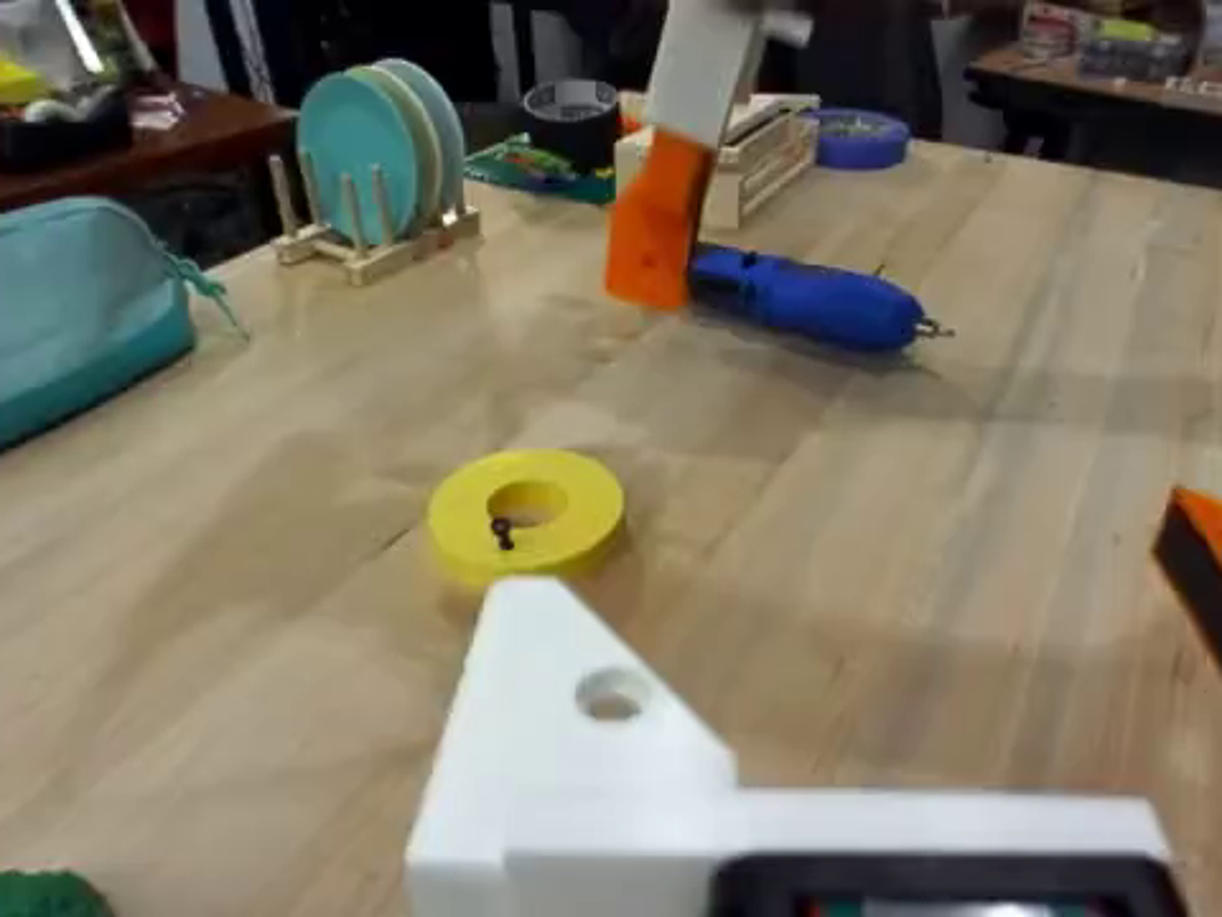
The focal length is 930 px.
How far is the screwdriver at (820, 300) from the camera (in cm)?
56.8
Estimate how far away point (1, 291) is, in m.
0.470
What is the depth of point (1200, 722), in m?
0.359
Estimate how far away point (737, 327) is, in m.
0.608
